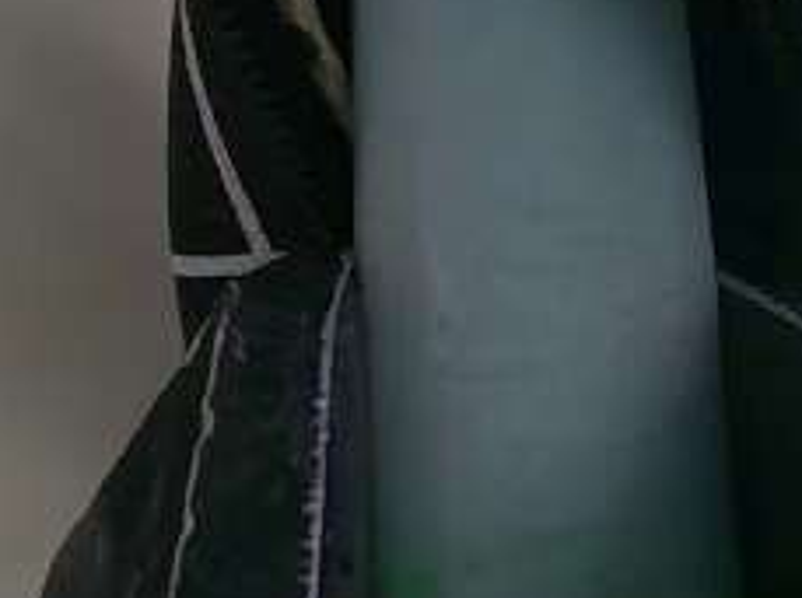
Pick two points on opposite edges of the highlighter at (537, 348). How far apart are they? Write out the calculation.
Actual size ~ 2.1 cm
Edges: (370, 351), (717, 345)
Size in the image = sqrt((717 - 370)**2 + (351 - 345)**2) = 347 px
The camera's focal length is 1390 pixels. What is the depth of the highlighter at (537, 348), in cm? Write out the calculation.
Distance from the camera = focal length * actual size / size in the image = 1390 * 2.1 / 347 = 8.4 cm
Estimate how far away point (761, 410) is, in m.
0.081
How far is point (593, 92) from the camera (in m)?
0.088
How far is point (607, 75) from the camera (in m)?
0.089
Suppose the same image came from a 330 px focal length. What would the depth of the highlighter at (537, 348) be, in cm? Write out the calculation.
Distance from the camera = focal length * actual size / size in the image = 330 * 2.1 / 347 = 2.0 cm
